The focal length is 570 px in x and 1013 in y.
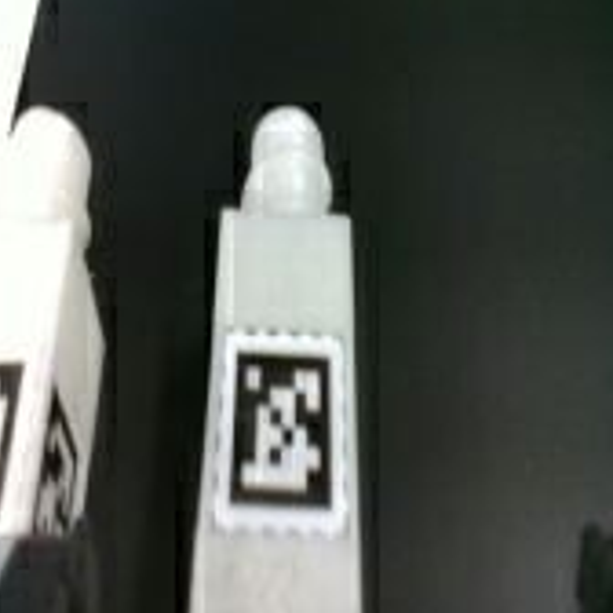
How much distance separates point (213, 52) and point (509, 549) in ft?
0.422

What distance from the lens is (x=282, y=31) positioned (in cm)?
20.3

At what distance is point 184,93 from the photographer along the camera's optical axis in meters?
0.191

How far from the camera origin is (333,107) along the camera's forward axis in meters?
0.192

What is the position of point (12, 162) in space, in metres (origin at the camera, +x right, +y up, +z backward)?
(-0.075, 0.021, -0.147)

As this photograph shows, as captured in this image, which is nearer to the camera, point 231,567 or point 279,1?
point 231,567

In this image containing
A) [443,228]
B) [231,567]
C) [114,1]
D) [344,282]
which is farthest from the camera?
[114,1]

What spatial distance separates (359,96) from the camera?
19.4cm

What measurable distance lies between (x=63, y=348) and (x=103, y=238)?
4.5 centimetres

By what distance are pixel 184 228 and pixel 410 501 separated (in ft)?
0.258

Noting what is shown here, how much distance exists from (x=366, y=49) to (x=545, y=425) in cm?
9.4

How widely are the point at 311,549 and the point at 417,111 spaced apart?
0.370ft

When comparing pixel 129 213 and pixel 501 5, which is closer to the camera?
pixel 129 213

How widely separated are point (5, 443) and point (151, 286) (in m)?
0.055

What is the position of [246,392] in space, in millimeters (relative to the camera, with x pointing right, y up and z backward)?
(-12, -10, -118)

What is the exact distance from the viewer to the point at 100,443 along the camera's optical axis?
146 mm

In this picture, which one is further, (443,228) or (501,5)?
(501,5)

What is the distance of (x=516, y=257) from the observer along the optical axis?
0.573 feet

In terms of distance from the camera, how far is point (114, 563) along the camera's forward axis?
5.35 inches

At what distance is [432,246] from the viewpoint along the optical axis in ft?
0.571

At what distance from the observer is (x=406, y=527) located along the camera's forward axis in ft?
0.471

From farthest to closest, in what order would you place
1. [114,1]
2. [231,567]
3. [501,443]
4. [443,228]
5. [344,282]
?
[114,1] > [443,228] > [501,443] > [344,282] > [231,567]

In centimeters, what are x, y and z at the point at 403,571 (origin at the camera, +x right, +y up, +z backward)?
(2.3, -3.6, -14.0)
